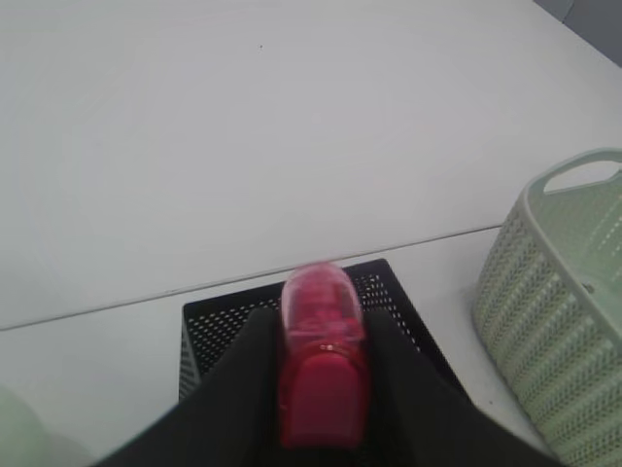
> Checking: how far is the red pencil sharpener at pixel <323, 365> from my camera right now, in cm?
roughly 9.2cm
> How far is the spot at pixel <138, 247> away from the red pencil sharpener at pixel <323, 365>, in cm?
roughly 21.7cm
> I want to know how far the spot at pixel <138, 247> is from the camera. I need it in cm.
roughly 28.2cm
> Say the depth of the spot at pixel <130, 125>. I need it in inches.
roughly 14.0in
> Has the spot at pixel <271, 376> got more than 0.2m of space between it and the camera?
no
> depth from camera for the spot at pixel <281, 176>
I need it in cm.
roughly 35.2cm
